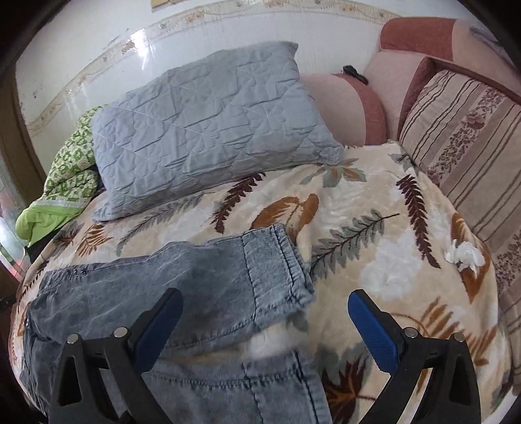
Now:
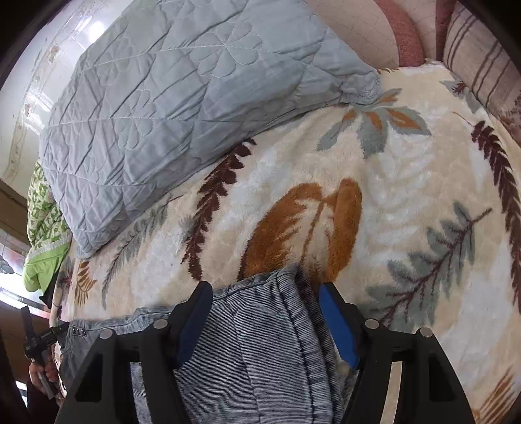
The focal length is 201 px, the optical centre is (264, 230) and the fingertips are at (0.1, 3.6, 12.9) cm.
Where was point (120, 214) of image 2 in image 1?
[163, 192]
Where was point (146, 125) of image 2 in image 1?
[210, 142]
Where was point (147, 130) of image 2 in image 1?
[210, 145]
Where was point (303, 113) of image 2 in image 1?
[295, 165]
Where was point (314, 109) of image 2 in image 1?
[301, 164]
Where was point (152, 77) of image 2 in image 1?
[222, 116]
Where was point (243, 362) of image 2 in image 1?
[247, 268]
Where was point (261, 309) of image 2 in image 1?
[263, 240]
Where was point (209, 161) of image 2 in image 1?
[236, 178]
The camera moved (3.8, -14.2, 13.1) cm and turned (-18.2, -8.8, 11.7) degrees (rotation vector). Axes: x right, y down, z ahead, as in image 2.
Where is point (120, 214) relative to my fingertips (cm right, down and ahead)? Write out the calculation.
Match in image 1: (163, 192)
Lens distortion: significant, but it mostly cancels in the depth
Without the rotation = (163, 192) rotated by (18.2, 8.8, -11.7) degrees = (179, 145)
Parallax in y = 145 - 214 = -69 px
Pixels from centre = 145 - 230 = -85 px
Depth = (focal length * move down - pixels from centre * move ahead) / parallax = (201 * (-14.2) - (-85) * 13.1) / (-69) = (-2854.2 - (-1113.5)) / (-69) = -1740.7 / (-69) = 25.2 cm
Right of the camera ~ -22.2 cm
Down from the camera ~ -2.5 cm
From the fingertips = (right, down, depth) - fingertips = (-22.2, -2.5, 25.2) - (0.1, 3.6, 12.9) = (-22.3, -6.1, 12.3) cm
Between the fingers? no
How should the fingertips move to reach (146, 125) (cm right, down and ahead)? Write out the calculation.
Match in image 1: (210, 142)
Lens distortion: too large to triangulate
Estimated depth ~ 18.2 cm
Right of the camera ~ -13.9 cm
Down from the camera ~ -12.3 cm
From the fingertips = (right, down, depth) - fingertips = (-13.9, -12.3, 18.2) - (0.1, 3.6, 12.9) = (-14.0, -15.9, 5.3) cm
Between the fingers? no
